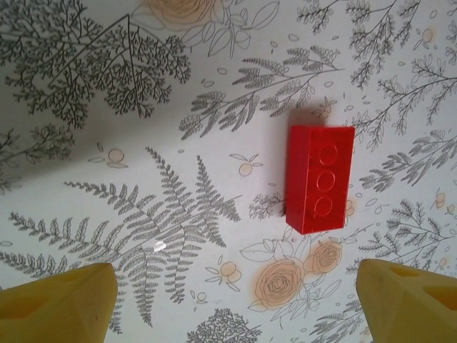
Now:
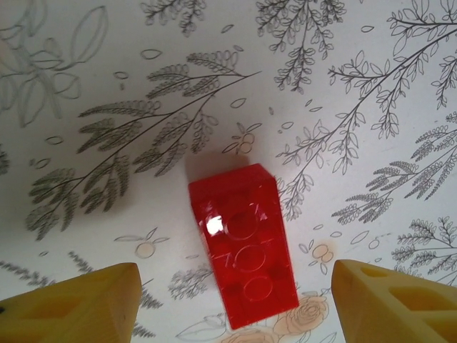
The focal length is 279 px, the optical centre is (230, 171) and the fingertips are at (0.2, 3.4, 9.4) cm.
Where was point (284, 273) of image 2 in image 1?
[341, 199]
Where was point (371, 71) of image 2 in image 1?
[398, 89]
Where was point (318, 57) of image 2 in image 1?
[374, 71]
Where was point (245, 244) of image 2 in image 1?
[326, 169]
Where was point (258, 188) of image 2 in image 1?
[343, 132]
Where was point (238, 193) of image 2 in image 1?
[332, 131]
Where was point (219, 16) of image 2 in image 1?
[333, 29]
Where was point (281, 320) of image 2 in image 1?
[310, 257]
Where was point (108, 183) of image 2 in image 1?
[241, 111]
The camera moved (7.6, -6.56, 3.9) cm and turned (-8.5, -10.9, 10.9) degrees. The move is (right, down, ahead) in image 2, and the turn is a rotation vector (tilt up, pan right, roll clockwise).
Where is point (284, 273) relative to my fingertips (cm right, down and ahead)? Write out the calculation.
Match in image 1: (341, 199)
Lens distortion: small
Corrected for the turn = (341, 199) rotated by (8.5, 10.9, -10.9) degrees = (408, 129)
Shift in y = 129 - 273 = -144 px
Pixels from centre = 129 - 171 = -42 px
Depth = (focal length * move down - pixels from centre * move ahead) / shift = (279 * (-6.56) - (-42) * 3.9) / (-144) = (-1830.24 - (-163.8)) / (-144) = -1666.44 / (-144) = 11.6 cm
Right of the camera = (x - centre x) * depth / focal length = (284 - 230) * 11.6 / 279 = 2.2 cm
Down from the camera = (y - centre y) * depth / focal length = (273 - 171) * 11.6 / 279 = 4.2 cm
From the fingertips = (right, down, depth) - fingertips = (2.2, 4.2, 11.6) - (0.2, 3.4, 9.4) = (2.0, 0.8, 2.2) cm
Between the fingers? no
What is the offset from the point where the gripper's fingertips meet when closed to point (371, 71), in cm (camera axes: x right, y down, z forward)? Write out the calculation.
Match in image 1: (398, 89)
Lens distortion: small
Corrected for the turn = (398, 89) rotated by (8.5, 10.9, -10.9) degrees = (469, -19)
Shift in x = 469 - 371 = 98 px
Pixels from centre = 469 - 230 = 239 px
Depth = (focal length * move right - pixels from centre * move ahead) / shift = (279 * 7.6 - 239 * 3.9) / 98 = (2120.4 - 932.1) / 98 = 1188.3 / 98 = 12.1 cm
Right of the camera = (x - centre x) * depth / focal length = (371 - 230) * 12.1 / 279 = 6.1 cm
Down from the camera = (y - centre y) * depth / focal length = (71 - 171) * 12.1 / 279 = -4.3 cm
From the fingertips = (right, down, depth) - fingertips = (6.1, -4.3, 12.1) - (0.2, 3.4, 9.4) = (5.9, -7.7, 2.7) cm
Between the fingers? no
